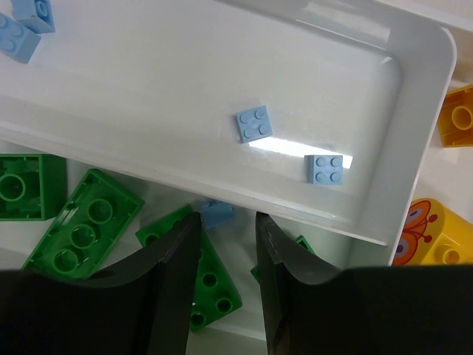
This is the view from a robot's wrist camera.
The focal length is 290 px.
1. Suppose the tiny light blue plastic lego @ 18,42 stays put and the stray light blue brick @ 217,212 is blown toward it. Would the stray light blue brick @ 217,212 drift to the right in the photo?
No.
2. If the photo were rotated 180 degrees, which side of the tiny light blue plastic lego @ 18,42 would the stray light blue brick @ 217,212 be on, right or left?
Left.
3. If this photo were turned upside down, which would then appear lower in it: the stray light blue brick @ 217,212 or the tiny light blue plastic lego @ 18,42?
The tiny light blue plastic lego.
